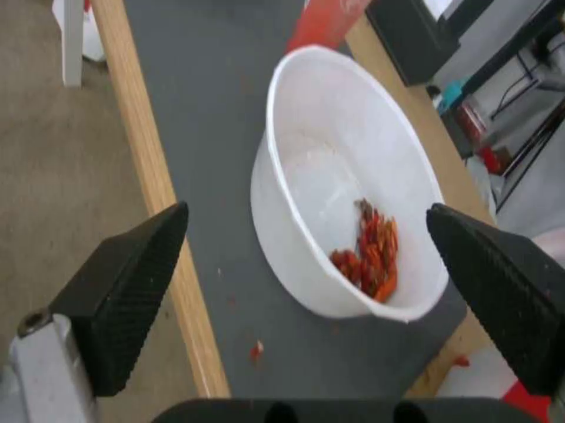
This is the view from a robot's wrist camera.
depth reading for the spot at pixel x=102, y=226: 954 millimeters
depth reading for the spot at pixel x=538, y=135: 2078 millimeters
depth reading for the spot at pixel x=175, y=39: 344 millimeters
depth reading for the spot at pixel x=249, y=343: 261 millimeters
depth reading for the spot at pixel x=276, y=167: 225 millimeters
